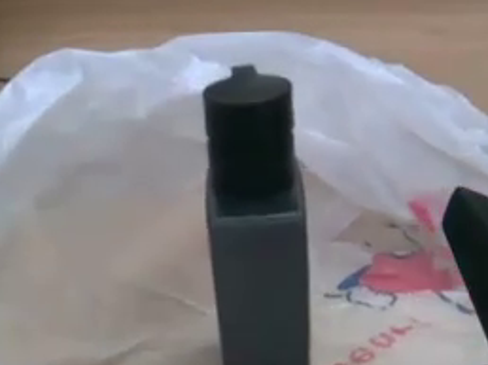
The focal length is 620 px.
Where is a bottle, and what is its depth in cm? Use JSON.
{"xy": [252, 275], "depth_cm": 21.7}
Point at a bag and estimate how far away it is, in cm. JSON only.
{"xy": [72, 237], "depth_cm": 29.7}
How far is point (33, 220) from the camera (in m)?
0.273
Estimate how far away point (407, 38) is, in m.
0.481
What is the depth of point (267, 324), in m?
0.227
